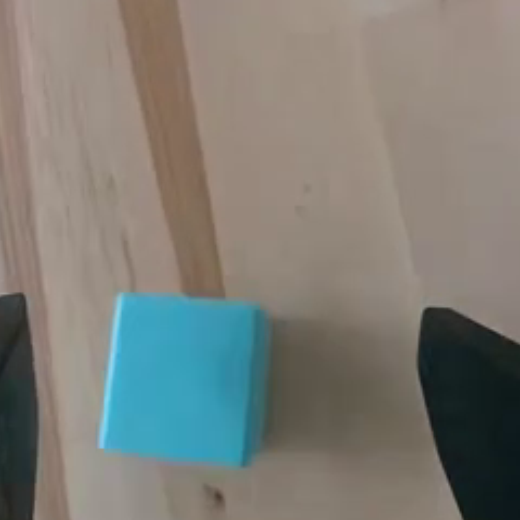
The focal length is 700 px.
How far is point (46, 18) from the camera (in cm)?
18.2
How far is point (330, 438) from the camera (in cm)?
15.1
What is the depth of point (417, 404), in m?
0.150
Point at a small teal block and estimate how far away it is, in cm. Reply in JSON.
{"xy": [180, 382], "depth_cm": 13.1}
